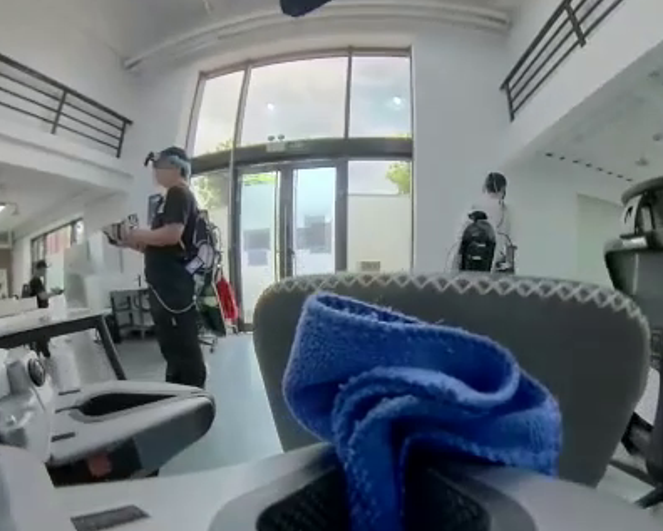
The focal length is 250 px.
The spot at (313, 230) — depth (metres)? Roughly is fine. 3.7 m
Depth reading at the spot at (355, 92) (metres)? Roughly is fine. 3.6 m
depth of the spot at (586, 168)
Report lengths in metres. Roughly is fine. 2.7 m
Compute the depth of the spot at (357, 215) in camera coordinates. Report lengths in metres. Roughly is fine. 3.6 m
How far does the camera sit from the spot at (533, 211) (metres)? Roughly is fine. 2.8 m
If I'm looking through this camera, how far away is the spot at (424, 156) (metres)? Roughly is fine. 3.2 m
